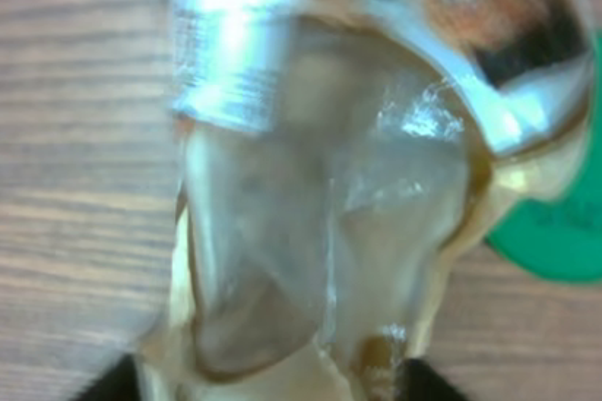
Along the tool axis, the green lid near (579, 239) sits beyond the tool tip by 3.9 cm.
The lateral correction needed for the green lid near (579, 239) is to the right.
